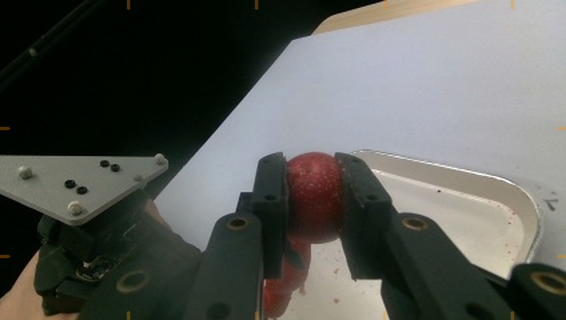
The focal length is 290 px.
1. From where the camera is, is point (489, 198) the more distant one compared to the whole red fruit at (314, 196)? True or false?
True
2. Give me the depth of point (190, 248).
197mm
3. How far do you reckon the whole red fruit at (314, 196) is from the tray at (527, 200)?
140mm
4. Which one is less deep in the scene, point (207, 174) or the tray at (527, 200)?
The tray at (527, 200)
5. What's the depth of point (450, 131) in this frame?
233mm
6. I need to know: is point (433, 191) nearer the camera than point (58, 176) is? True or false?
False
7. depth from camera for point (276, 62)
577mm
